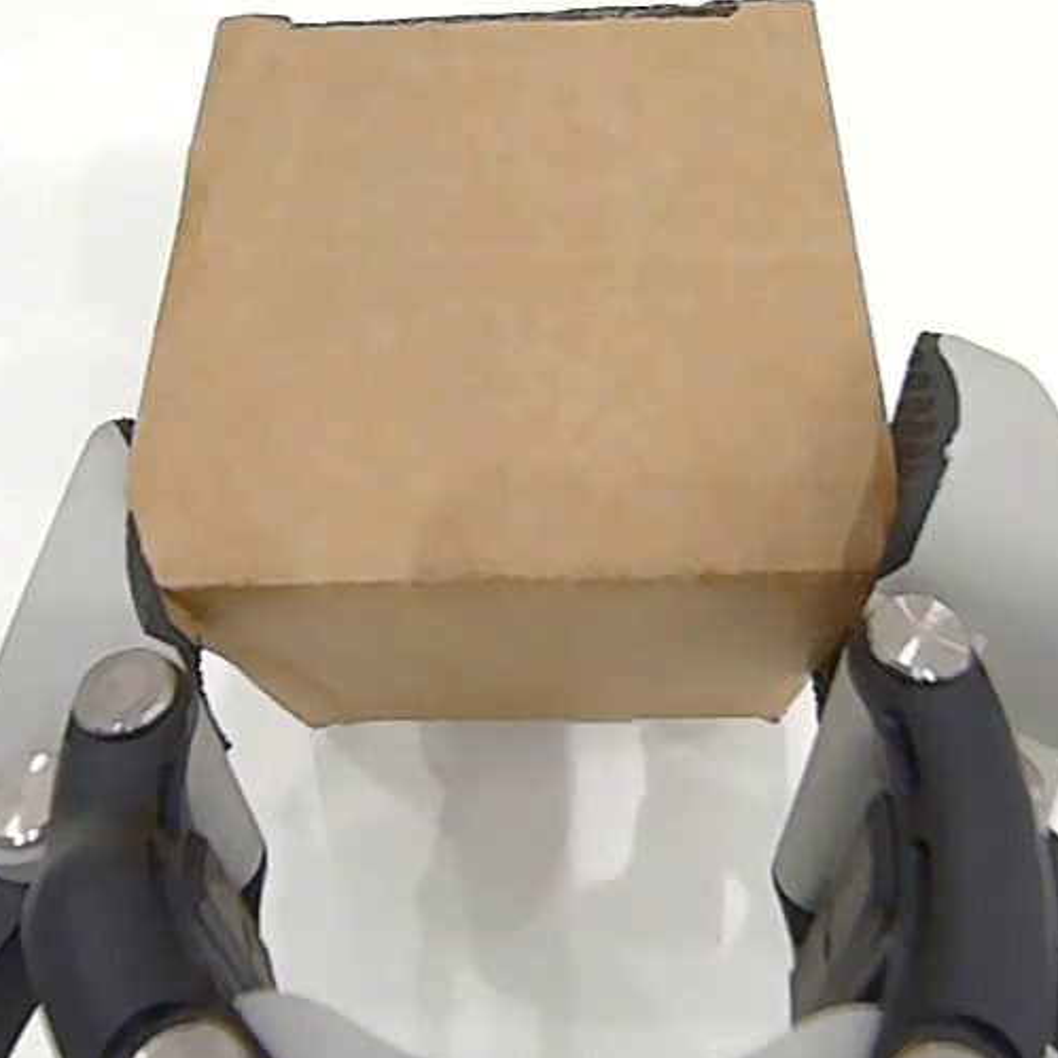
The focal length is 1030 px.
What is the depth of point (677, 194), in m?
0.118
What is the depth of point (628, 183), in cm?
11.9
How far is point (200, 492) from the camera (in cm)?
10.4
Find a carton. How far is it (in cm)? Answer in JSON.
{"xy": [505, 333], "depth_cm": 11.1}
